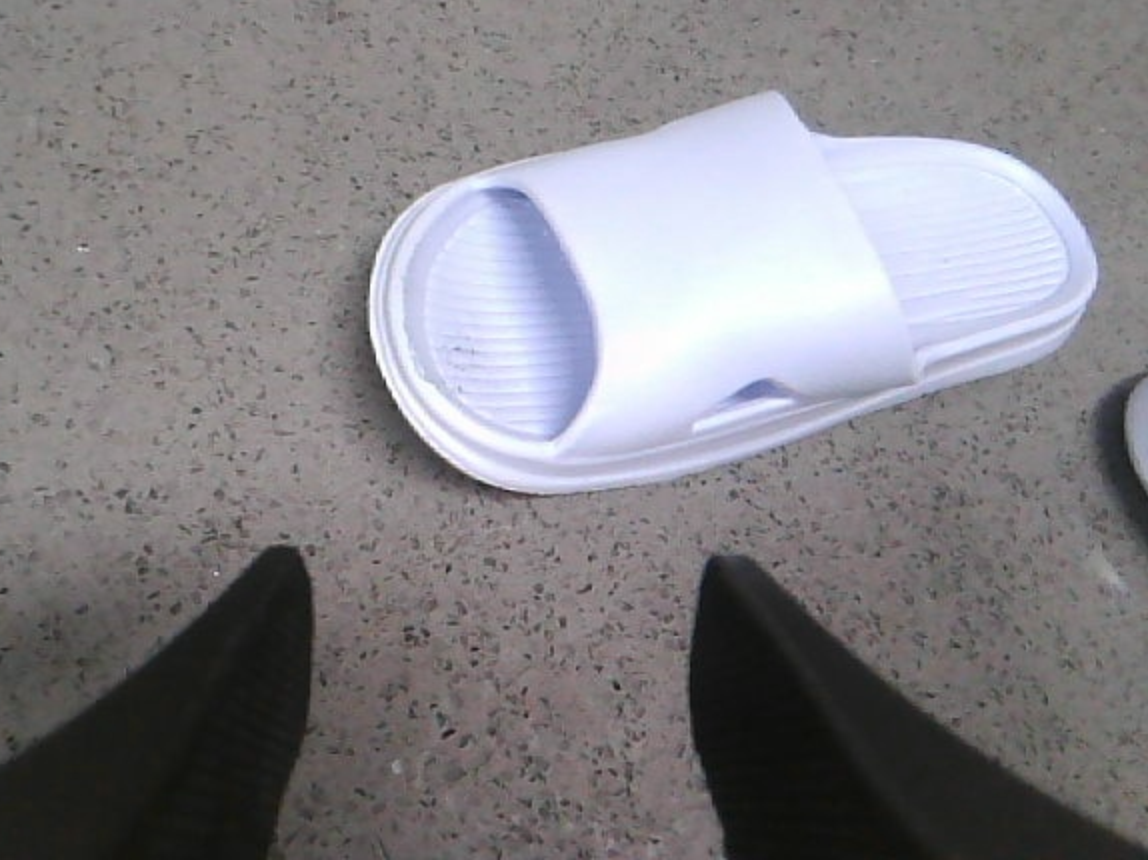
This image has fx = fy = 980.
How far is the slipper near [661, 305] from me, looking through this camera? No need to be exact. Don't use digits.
Nine inches
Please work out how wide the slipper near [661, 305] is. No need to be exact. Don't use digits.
Four inches
